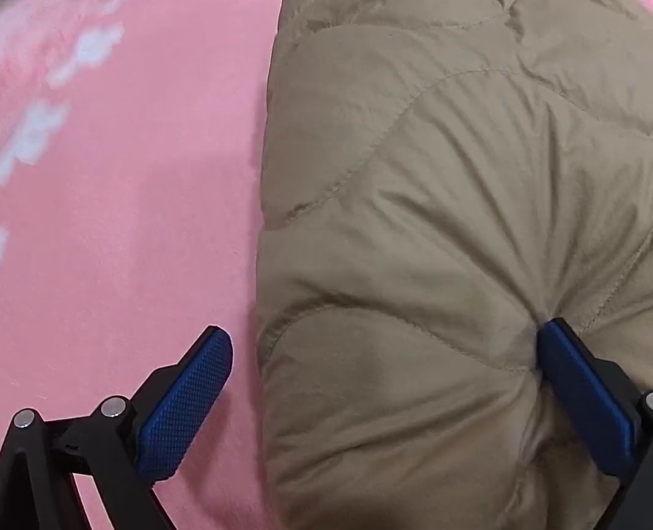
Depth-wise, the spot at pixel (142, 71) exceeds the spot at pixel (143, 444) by 244 mm.
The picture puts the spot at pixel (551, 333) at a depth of 94 mm.
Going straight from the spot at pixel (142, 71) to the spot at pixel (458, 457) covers 398 mm.
